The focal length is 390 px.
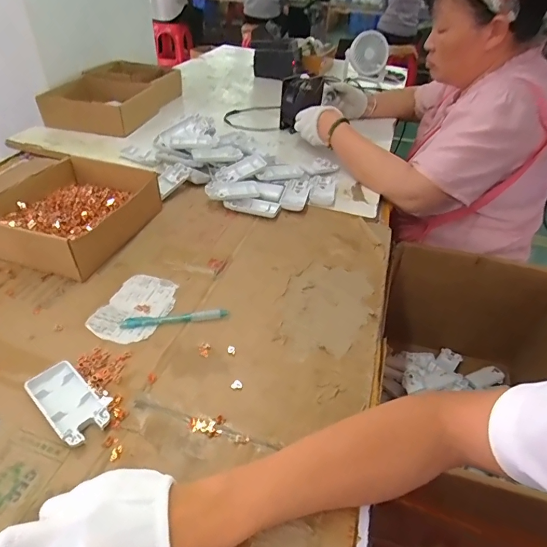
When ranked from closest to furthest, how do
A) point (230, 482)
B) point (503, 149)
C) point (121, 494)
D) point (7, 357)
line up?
point (121, 494)
point (230, 482)
point (7, 357)
point (503, 149)

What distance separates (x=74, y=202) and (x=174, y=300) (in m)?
0.27

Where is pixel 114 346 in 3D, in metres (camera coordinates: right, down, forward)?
(-0.184, 0.085, 0.458)

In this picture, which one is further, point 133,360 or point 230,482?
point 133,360

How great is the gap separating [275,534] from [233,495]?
61mm

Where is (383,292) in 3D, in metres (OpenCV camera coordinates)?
(0.158, 0.028, 0.570)

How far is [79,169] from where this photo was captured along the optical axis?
68.0 cm

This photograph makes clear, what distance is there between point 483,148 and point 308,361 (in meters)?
0.51

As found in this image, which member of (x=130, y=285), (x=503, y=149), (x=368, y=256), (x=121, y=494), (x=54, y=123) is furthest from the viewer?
(x=54, y=123)

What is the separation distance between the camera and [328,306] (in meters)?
0.54

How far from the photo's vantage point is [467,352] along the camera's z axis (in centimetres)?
94.2

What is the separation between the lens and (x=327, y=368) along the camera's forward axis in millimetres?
457

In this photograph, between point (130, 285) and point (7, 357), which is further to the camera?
point (130, 285)

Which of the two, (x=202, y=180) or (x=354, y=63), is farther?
(x=354, y=63)

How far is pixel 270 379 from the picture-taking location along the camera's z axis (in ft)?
1.46

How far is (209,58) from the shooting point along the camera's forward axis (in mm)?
1451

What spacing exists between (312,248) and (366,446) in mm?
334

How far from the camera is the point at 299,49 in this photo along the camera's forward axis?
1289mm

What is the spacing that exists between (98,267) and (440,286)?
0.69 meters

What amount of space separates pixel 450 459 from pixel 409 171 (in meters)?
0.52

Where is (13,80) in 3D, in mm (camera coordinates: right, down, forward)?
(-618, -460, 939)

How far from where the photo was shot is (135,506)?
27.4 cm

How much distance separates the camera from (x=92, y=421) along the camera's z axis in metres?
0.38
